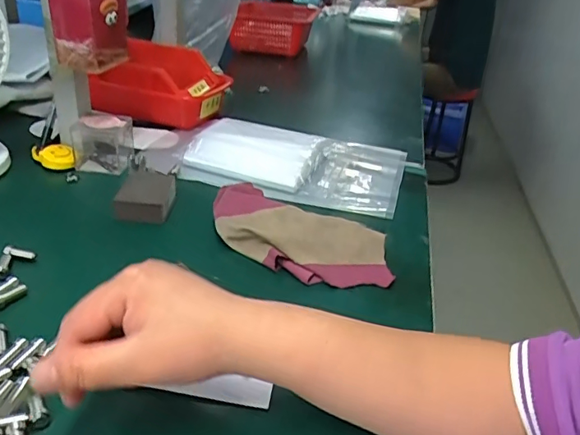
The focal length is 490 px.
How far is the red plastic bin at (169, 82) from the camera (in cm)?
79.9
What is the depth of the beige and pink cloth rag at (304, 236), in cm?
47.9
